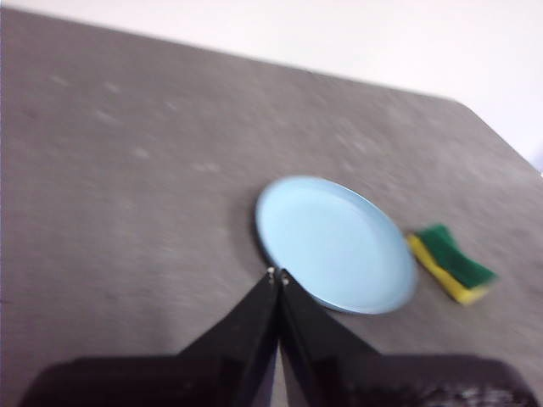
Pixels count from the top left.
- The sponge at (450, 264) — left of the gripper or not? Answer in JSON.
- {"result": false}
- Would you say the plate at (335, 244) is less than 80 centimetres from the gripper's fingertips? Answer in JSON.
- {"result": true}
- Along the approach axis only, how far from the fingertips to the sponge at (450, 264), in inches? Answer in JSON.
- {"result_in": 13.0}
